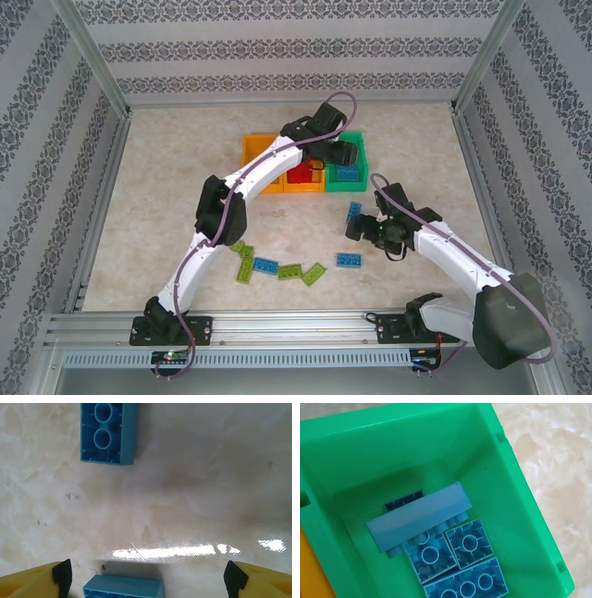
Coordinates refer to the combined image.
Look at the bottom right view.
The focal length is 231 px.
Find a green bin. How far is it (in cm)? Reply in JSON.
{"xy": [397, 451], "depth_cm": 15.6}
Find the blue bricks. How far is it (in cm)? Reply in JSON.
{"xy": [465, 591], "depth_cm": 17.7}
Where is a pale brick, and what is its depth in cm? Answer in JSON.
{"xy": [419, 517], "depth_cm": 13.8}
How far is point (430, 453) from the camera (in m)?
0.187
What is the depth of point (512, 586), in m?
0.191
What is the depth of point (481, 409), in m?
0.138
